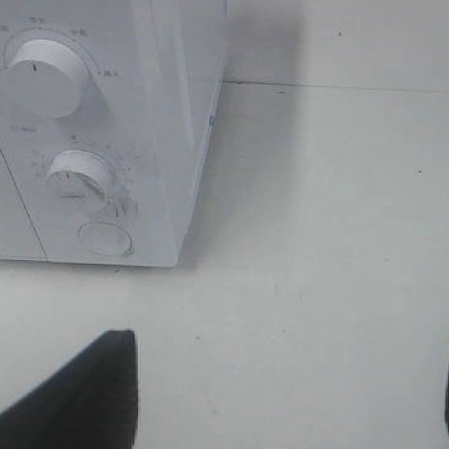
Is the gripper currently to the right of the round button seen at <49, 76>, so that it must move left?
yes
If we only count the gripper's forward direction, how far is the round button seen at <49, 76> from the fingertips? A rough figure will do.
roughly 21 cm
